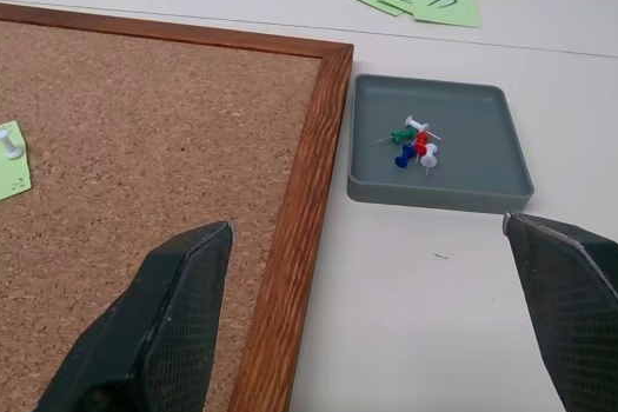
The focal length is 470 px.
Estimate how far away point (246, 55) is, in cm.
27.9
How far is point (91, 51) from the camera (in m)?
0.272
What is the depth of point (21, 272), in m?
0.171
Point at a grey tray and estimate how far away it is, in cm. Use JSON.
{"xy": [473, 139], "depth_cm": 25.1}
